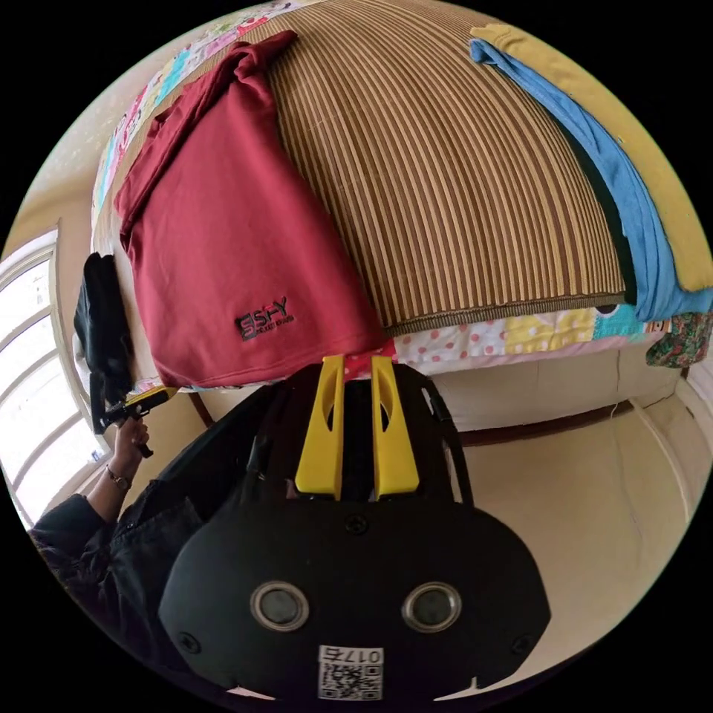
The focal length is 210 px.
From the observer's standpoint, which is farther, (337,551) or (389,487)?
(389,487)

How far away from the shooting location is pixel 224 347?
0.735 ft

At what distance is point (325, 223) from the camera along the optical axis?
0.15 m

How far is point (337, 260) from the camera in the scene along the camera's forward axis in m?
0.15

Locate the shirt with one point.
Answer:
(222, 223)

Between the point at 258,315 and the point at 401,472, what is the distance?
0.20m

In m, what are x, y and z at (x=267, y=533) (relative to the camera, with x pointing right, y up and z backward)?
(-0.024, -0.044, -0.041)

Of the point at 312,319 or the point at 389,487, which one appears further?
the point at 312,319

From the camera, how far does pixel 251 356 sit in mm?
220

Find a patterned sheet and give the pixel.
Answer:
(518, 333)

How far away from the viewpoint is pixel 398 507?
48mm

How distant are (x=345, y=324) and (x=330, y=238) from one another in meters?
0.07

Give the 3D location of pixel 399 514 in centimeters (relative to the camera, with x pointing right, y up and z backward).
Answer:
(1.1, -3.9, -4.6)

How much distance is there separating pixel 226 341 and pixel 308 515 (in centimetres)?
23.6

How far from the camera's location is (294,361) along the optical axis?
0.685 feet

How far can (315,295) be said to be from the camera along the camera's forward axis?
0.17 metres

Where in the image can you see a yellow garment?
(654, 185)

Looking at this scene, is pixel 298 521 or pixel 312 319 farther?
pixel 312 319

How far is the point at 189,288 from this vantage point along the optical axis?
19.9cm

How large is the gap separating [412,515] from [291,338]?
0.18 meters
